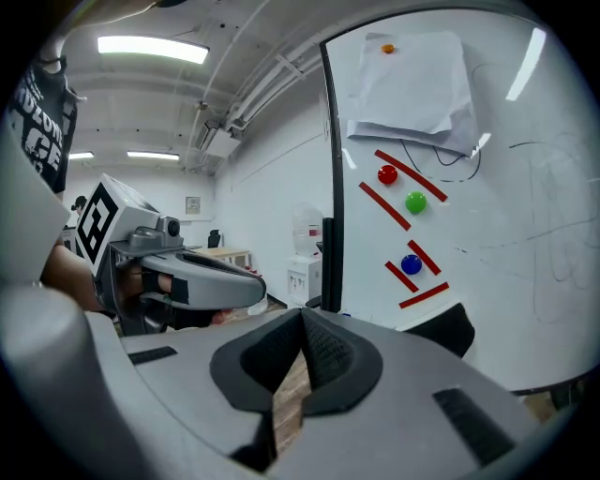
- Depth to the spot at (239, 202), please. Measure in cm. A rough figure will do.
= 273
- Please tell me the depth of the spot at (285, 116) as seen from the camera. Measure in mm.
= 1666
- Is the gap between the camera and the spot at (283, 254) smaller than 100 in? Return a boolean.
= True
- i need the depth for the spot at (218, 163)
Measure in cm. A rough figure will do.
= 348
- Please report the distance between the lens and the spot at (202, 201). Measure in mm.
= 3800
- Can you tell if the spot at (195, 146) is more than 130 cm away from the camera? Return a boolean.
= True
